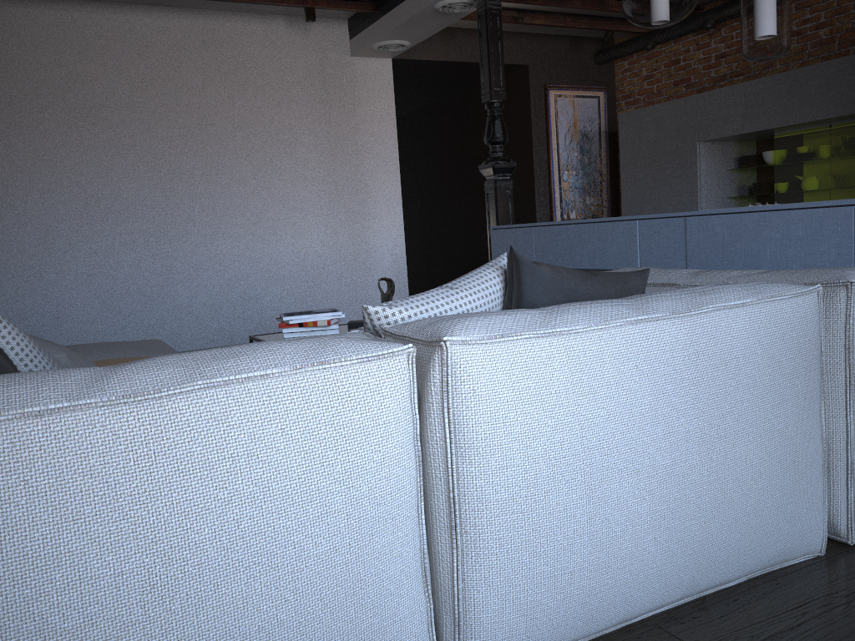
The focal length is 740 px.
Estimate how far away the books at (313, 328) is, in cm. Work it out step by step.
Edge pixels: (279, 329), (339, 324)
Actual span ~ 27.6 cm
Span in the image = sqrt((339 - 279)**2 + (329 - 324)**2) = 60 px
Depth = focal length * actual span / span in the image = 740 * 27.6 / 60 = 340.4 cm
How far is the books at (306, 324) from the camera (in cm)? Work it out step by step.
Edge pixels: (278, 326), (339, 322)
Actual span ~ 27.9 cm
Span in the image = sqrt((339 - 278)**2 + (326 - 322)**2) = 61 px
Depth = focal length * actual span / span in the image = 740 * 27.9 / 61 = 338.5 cm
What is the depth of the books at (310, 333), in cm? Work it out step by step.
Edge pixels: (282, 334), (339, 330)
Actual span ~ 26.0 cm
Span in the image = sqrt((339 - 282)**2 + (334 - 330)**2) = 57 px
Depth = focal length * actual span / span in the image = 740 * 26.0 / 57 = 337.5 cm
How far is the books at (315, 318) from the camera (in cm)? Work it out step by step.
Edge pixels: (277, 319), (345, 316)
Actual span ~ 31.2 cm
Span in the image = sqrt((345 - 277)**2 + (319 - 316)**2) = 68 px
Depth = focal length * actual span / span in the image = 740 * 31.2 / 68 = 339.5 cm
